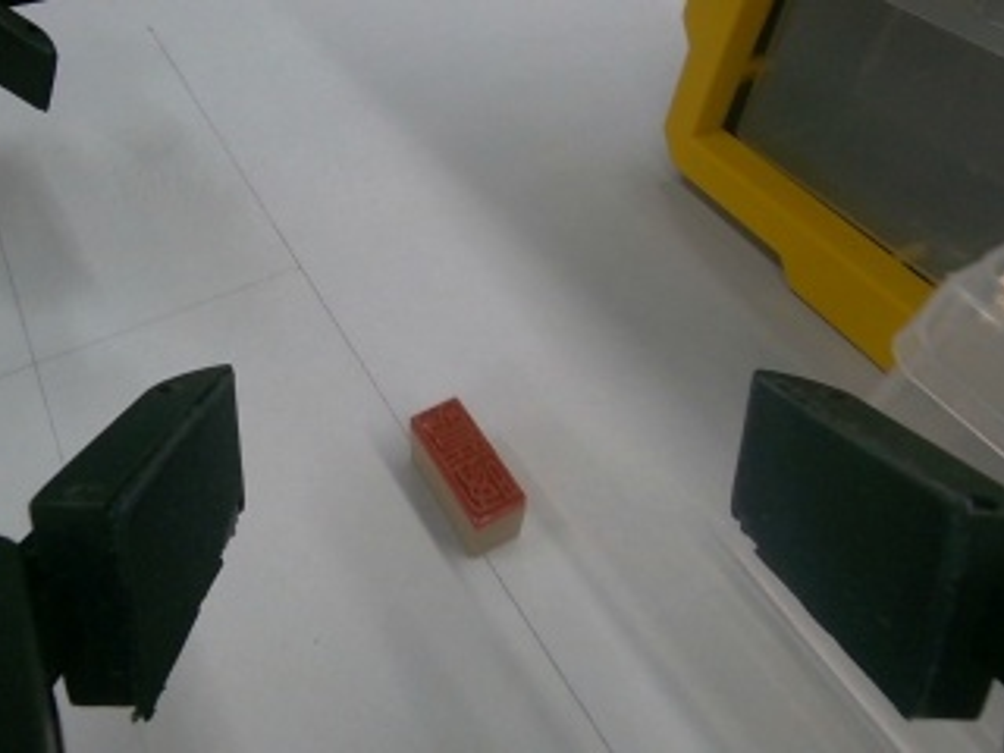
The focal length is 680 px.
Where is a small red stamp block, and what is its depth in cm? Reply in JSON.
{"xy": [456, 459], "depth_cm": 17.4}
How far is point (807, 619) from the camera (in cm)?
17.4
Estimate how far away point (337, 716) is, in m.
0.160
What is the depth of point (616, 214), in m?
0.267
